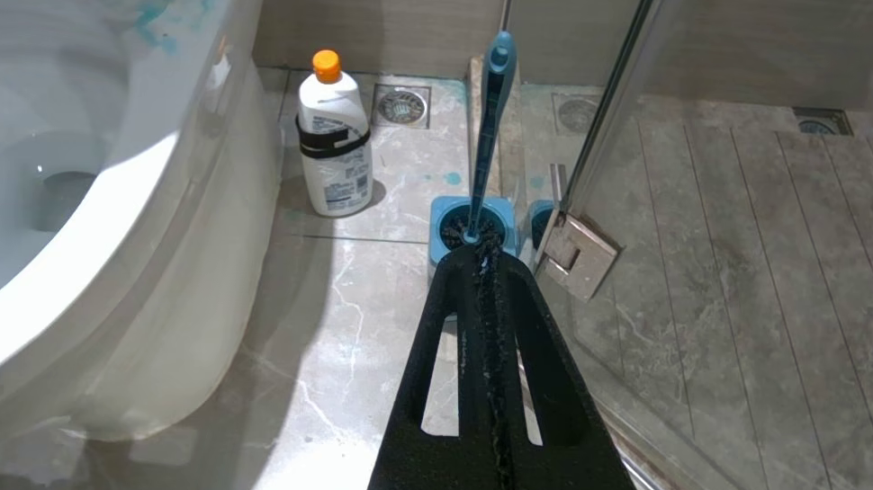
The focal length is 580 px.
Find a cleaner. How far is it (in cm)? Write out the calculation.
Pixel: (333, 139)
Edges: (299, 138), (369, 128)
Size in the image = √((369 - 299)² + (138 - 128)²) = 71 px
True size ≈ 8.9 cm
Depth = focal length × true size / size in the image = 580 × 8.9 / 71 = 72.7 cm
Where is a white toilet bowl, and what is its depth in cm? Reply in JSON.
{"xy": [116, 202], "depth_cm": 38.6}
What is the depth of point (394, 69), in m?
0.959
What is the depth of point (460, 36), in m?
0.902
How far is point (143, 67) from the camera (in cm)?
46.2
